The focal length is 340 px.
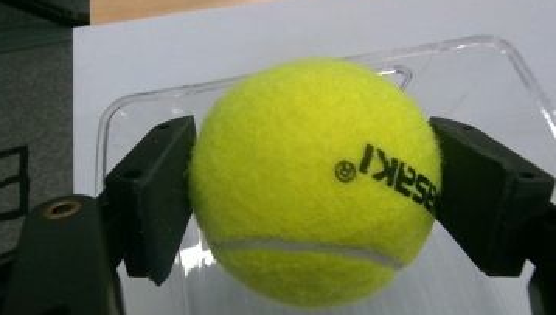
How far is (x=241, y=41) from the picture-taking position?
23.5 centimetres

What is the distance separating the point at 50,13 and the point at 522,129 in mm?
1275

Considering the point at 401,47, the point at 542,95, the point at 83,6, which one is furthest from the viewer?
the point at 83,6

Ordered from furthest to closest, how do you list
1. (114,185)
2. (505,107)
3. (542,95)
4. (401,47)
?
(401,47) > (505,107) > (542,95) > (114,185)

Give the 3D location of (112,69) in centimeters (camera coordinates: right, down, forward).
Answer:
(-10.9, -5.8, 22.6)

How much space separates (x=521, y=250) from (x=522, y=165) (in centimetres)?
2.1

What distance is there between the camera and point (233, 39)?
23.6 cm

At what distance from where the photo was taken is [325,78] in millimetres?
84

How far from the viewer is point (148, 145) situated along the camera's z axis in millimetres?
90

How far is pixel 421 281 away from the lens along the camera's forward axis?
167 millimetres

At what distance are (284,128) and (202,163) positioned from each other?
1.02 inches

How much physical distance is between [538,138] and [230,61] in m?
0.200

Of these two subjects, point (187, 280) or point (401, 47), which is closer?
point (187, 280)

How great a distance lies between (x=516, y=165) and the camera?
77 mm

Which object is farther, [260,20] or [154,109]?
[260,20]

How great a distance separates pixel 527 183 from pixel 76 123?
8.95 inches

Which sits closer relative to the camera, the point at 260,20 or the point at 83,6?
the point at 260,20

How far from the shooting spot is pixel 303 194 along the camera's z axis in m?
0.077

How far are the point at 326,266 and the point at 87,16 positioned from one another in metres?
1.328

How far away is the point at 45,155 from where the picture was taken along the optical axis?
92.0 centimetres

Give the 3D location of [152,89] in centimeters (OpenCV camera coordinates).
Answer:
(-8.0, -4.4, 22.0)

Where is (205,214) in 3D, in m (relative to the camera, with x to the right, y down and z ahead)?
(-0.019, 0.015, 0.090)

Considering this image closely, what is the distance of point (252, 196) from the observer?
0.080 m
